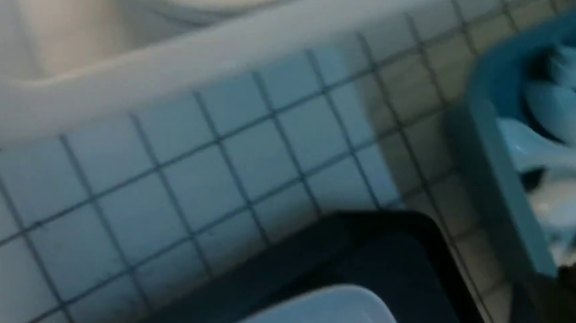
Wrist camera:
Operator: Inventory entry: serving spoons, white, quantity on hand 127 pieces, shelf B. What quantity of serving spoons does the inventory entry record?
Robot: The entry records 127 pieces.
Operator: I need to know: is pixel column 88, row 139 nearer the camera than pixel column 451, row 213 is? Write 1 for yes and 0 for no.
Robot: 1
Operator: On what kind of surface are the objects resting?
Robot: They are on a surface of white square tiles with dark grout lines.
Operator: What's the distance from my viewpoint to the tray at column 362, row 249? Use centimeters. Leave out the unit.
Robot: 38.2
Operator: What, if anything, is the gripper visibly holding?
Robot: Nothing that can be seen.
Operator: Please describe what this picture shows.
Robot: The picture is a blurry, dim view of a white tiled surface with a black tray holding a pale object, a white container along the top, and a blue-green container of white items on the right.
